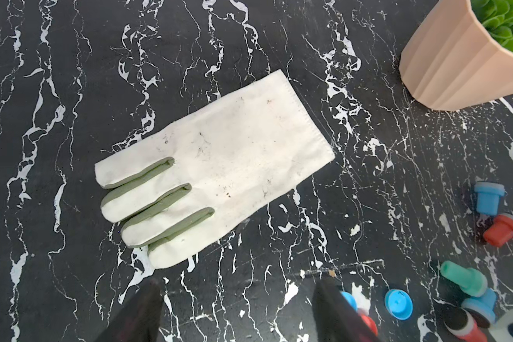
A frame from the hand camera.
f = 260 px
Current distance from fingertips to the potted plant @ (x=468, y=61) (millimeters)? Answer in JSON. -> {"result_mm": 309}
Tell me the sideways offset of the blue cap @ (x=398, y=303) relative to the end effector. Report lengths in millimeters. Answer in JSON. Count right as positive. -> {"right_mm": 171}
What is the depth gap between the gripper fingertips and the blue cap @ (x=398, y=303), along the approach direction only (millimeters)? Answer in JSON. -> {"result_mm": 114}
In 3D, how far are the fingertips from the white gardening glove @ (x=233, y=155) (millimeters)? Answer in JSON. -> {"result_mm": 212}
